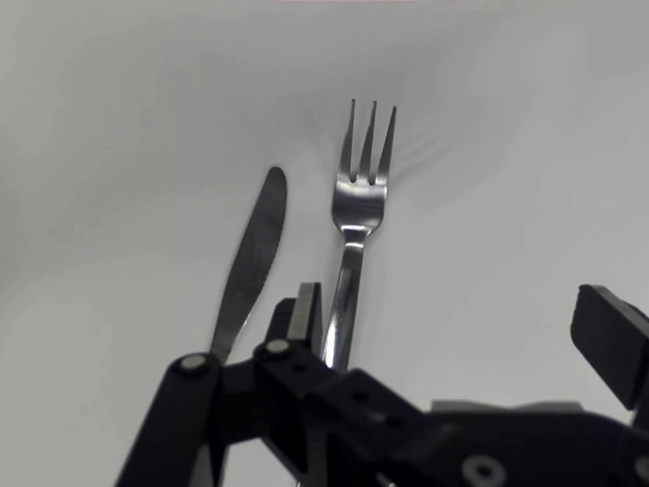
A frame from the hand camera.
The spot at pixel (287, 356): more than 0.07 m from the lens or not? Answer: yes
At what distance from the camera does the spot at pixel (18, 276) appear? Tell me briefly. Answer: Maybe 0.224 m.
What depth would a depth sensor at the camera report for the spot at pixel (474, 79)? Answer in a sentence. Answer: It's about 0.220 m away.
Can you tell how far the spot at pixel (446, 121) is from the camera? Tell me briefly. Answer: Depth: 0.221 m.
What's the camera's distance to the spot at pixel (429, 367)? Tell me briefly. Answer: Roughly 0.224 m from the viewpoint.
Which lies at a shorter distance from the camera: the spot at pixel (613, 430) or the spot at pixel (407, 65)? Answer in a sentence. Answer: I'd say the spot at pixel (613, 430).
